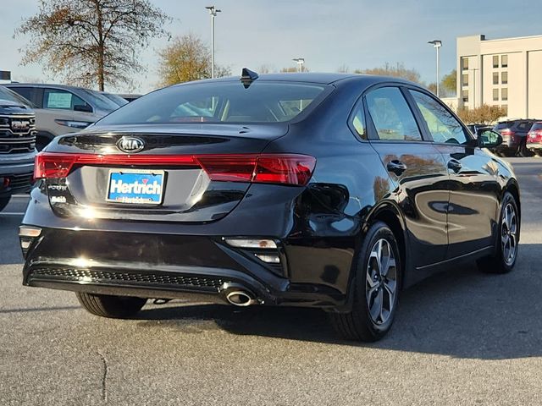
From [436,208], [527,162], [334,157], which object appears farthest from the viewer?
[527,162]

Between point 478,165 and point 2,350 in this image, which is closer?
point 2,350

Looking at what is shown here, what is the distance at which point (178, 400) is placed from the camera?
366cm

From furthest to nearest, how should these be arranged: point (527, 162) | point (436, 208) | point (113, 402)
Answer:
point (527, 162)
point (436, 208)
point (113, 402)

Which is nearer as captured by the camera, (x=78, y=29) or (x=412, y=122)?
(x=412, y=122)

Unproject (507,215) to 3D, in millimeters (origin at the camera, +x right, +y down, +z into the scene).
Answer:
(1942, 101, 6969)

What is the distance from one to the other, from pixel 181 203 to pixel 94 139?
0.64 meters

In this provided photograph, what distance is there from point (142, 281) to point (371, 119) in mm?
1714

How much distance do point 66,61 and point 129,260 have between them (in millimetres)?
26793

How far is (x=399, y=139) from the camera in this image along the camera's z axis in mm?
5238

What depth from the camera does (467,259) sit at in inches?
239

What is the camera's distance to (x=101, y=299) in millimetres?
5098

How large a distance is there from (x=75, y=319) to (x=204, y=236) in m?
1.52

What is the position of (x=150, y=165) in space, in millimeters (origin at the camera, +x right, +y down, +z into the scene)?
(-594, -185, 4180)

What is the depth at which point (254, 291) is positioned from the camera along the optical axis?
13.3 ft

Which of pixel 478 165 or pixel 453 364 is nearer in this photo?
pixel 453 364

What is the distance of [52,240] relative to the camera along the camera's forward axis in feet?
14.3

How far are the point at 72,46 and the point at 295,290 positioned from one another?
27.3 metres

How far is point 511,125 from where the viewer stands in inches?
1399

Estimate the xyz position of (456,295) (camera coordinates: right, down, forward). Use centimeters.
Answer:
(130, 65, 595)

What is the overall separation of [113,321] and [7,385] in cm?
128

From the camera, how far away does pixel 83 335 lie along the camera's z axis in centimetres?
478

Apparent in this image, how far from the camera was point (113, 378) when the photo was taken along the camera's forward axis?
156 inches
